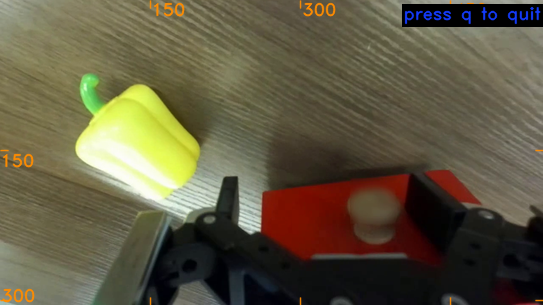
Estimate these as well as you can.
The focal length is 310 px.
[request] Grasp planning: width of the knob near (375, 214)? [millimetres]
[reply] 24 mm.
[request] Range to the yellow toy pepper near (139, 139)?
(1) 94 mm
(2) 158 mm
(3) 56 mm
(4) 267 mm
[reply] 2
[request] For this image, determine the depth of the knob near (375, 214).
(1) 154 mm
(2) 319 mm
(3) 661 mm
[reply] 1
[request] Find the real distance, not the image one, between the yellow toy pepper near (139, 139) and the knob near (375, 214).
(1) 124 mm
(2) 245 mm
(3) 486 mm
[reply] 1
